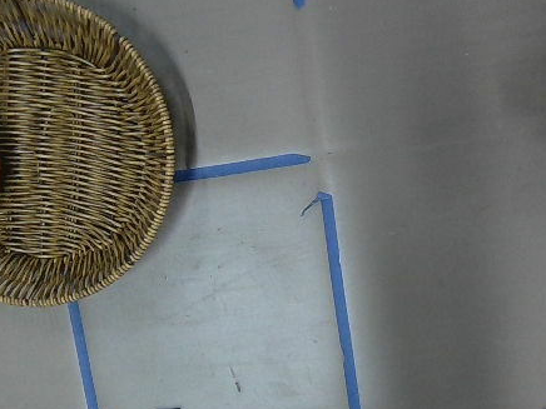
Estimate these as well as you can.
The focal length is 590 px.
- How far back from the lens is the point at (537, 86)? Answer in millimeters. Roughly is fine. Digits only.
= 458
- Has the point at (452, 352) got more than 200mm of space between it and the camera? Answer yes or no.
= Yes
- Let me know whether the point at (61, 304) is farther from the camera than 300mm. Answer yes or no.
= Yes
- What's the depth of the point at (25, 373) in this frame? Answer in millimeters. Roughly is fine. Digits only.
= 547
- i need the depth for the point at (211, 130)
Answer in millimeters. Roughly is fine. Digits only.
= 499
